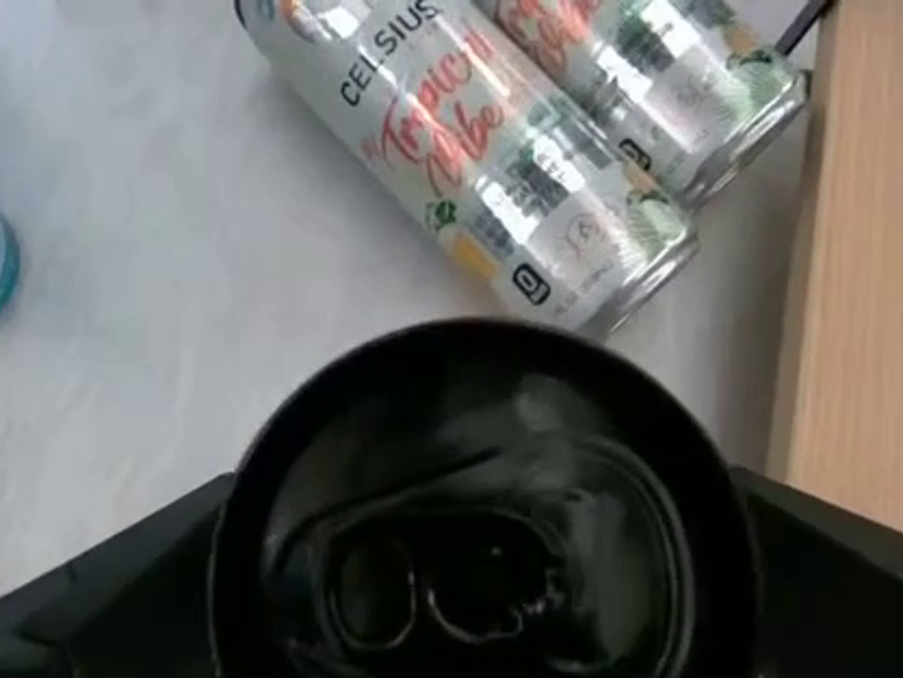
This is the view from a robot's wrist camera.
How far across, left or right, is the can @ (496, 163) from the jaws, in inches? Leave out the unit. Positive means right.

+0.4

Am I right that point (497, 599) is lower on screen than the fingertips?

yes

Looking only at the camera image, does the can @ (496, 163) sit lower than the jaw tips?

no

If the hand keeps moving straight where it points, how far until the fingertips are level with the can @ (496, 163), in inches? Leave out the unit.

3.9

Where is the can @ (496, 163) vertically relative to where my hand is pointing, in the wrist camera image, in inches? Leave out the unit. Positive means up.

+1.8

